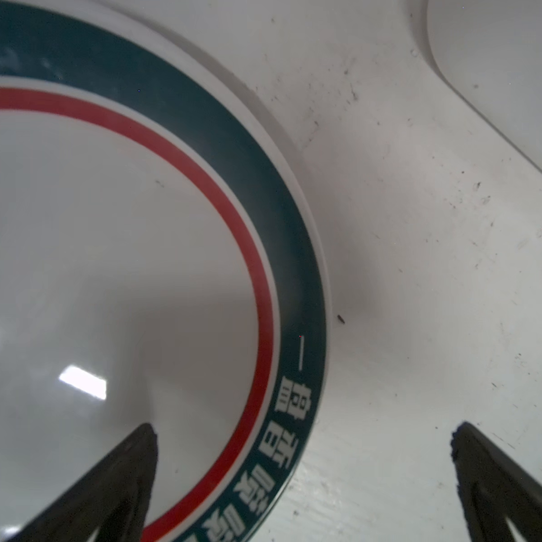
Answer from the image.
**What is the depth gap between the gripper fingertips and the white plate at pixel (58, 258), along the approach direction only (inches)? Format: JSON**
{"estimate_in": 1.0}

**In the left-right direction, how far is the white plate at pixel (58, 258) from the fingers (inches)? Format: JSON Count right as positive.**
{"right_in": -3.0}

